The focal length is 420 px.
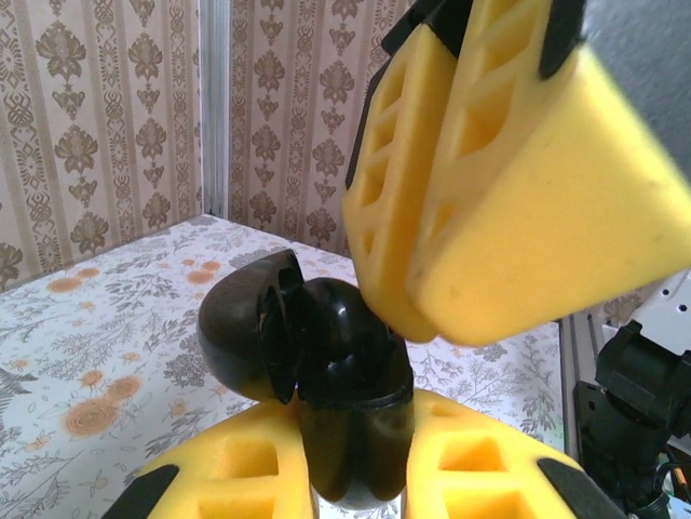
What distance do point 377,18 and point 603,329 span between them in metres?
0.617

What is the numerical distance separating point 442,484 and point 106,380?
47.6 cm

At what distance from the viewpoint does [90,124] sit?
0.640 metres

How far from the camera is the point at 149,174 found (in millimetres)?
770

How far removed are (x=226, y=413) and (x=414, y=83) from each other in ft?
1.357

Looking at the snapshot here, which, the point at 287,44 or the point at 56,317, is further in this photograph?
the point at 287,44

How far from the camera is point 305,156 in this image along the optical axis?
0.819m

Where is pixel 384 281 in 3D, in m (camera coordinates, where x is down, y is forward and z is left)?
(0.004, 0.073, -0.006)

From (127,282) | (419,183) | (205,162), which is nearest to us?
(419,183)

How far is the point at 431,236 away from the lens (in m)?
0.061

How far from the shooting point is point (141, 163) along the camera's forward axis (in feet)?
2.455

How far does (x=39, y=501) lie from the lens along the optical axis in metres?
0.324

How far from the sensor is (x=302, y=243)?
2.666ft

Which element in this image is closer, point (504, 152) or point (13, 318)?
point (504, 152)

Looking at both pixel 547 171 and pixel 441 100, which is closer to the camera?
pixel 547 171

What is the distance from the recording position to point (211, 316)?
83 mm

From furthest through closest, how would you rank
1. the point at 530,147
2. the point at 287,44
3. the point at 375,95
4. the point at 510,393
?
the point at 287,44, the point at 510,393, the point at 375,95, the point at 530,147

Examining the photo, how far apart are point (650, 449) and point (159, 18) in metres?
0.891

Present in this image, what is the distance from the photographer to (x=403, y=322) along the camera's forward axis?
0.240ft

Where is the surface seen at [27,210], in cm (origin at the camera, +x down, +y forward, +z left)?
(-7.1, 59.0, 45.6)

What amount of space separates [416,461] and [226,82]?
2.901 feet

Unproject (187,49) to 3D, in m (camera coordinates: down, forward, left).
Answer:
(-0.387, 0.765, 0.297)

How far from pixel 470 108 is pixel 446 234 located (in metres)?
0.021
